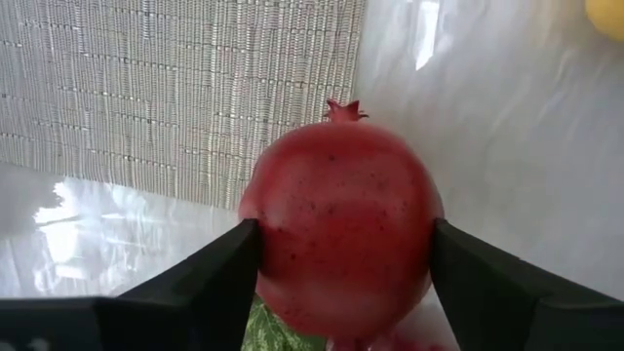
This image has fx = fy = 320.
Give the 3D distance separating the yellow lemon at pixel (607, 24) and the red fruit at pixel (341, 200). Round it. Answer in a sentence.
It's about 4 inches.
For a two-finger grasp, how wide is the red fruit at pixel (341, 200)? Round it. Tell me briefly.
Best guess: 3 inches.
Work out how far the red fruit at pixel (341, 200) is from the camera's viewpoint. Round it. Tell me briefly.
Around 4 inches.
